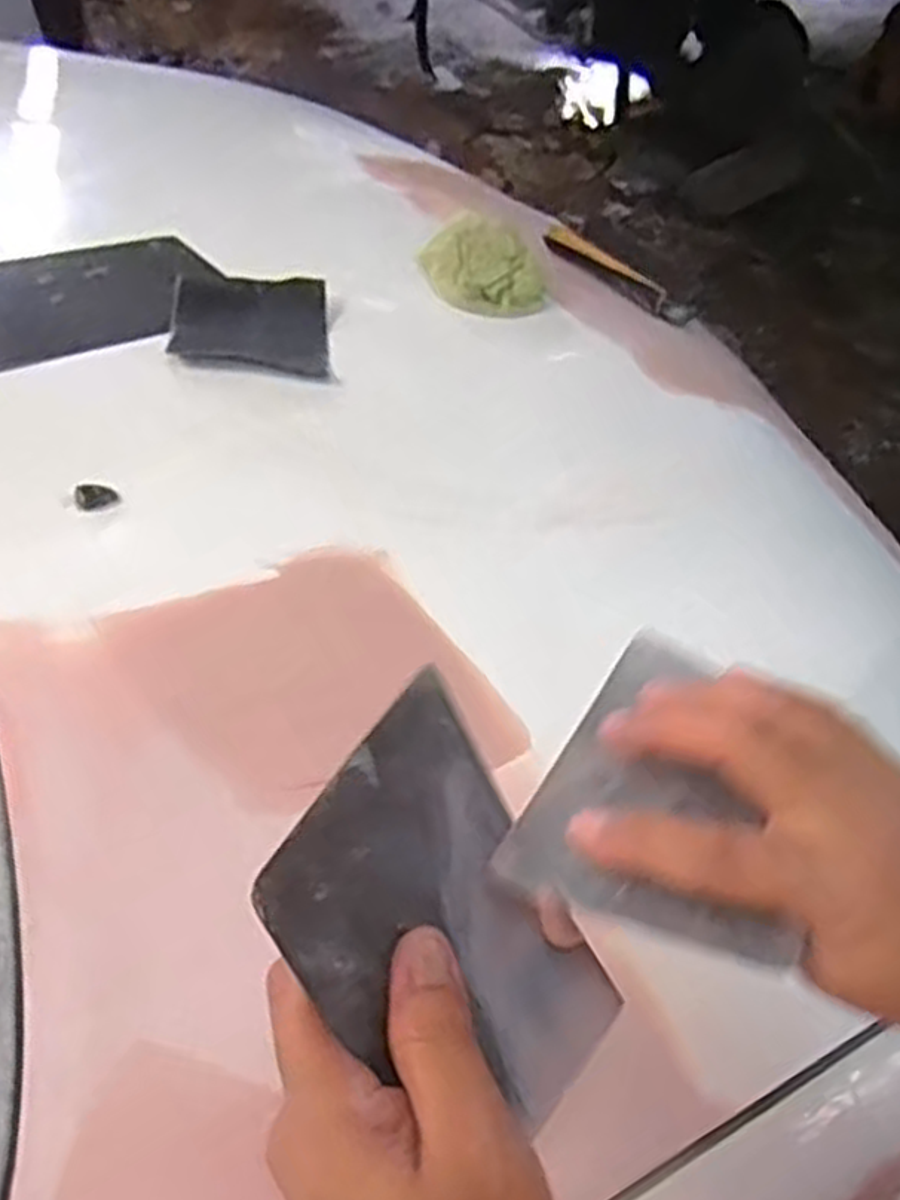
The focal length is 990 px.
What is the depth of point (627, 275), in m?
0.974
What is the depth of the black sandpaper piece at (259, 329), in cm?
77.7
